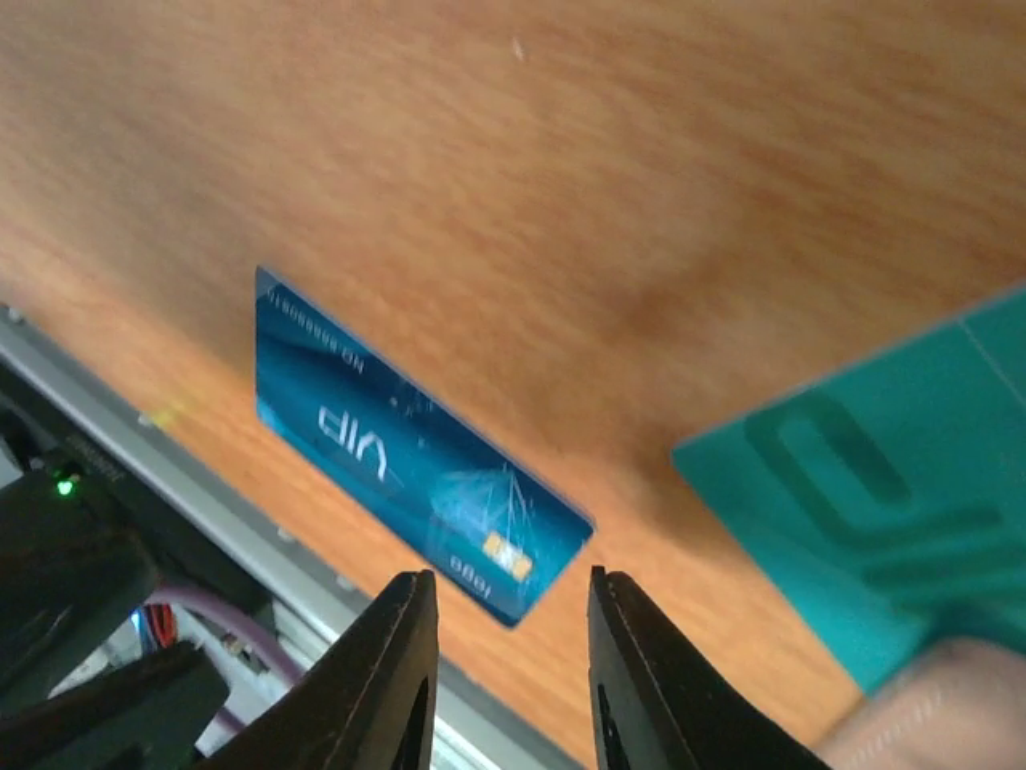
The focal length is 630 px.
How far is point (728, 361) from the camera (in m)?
0.079
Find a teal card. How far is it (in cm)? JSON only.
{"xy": [871, 488], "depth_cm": 7.7}
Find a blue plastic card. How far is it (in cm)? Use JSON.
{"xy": [475, 514], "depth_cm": 13.1}
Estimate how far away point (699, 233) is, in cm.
7.3
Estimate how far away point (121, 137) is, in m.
0.134
